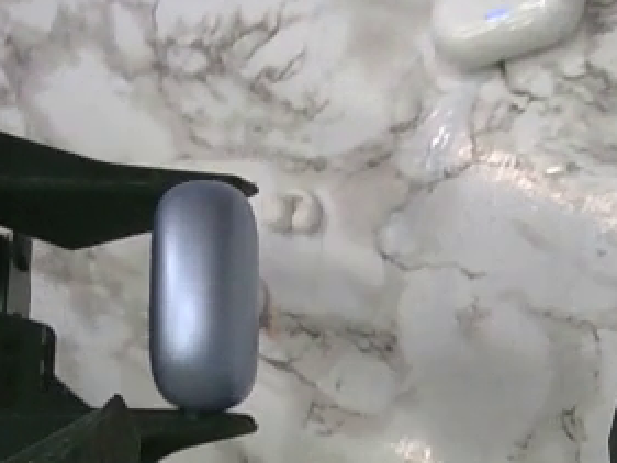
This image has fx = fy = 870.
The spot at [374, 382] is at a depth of 37.4 centimetres.
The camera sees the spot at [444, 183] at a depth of 37.3 centimetres.
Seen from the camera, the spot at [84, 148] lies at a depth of 52.2 centimetres.
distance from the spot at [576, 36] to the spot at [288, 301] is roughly 17.5 centimetres
